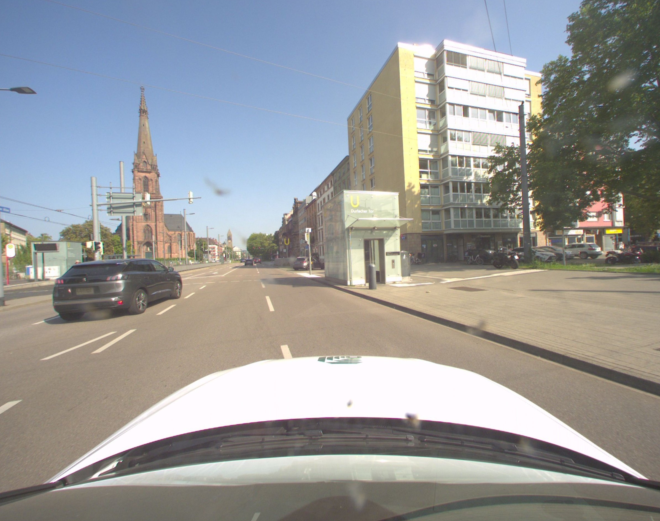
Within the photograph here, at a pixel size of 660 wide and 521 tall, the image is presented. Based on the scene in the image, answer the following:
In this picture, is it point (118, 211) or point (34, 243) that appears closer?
point (118, 211)

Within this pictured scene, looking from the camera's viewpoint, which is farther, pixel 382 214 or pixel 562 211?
pixel 562 211

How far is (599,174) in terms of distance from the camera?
1982 centimetres

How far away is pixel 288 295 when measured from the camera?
1103 cm

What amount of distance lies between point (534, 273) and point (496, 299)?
763cm

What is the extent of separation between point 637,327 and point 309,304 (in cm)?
747

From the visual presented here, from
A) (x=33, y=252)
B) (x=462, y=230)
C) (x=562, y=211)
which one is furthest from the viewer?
(x=33, y=252)

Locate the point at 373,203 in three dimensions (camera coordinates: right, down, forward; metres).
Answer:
(2.03, -2.61, 12.28)

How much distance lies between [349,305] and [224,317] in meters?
3.62

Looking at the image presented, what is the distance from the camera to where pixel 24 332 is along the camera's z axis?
6.90 m

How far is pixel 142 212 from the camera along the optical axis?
59.5 ft

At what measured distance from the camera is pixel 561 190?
49.9 feet

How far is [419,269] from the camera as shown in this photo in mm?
21662

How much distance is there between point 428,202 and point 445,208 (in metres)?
1.91

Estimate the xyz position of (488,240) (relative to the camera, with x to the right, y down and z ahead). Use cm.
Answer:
(1945, -240, 3221)

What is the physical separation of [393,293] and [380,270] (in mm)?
3149

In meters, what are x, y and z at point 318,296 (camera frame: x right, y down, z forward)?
(-0.42, 1.35, 10.34)

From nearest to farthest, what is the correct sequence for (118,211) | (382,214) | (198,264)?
(382,214)
(118,211)
(198,264)

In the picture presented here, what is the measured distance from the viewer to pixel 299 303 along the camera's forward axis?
905 cm

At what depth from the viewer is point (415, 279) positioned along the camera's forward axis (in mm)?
14934

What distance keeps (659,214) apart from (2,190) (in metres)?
41.9

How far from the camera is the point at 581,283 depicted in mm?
9877

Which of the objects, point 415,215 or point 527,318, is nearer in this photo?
point 527,318
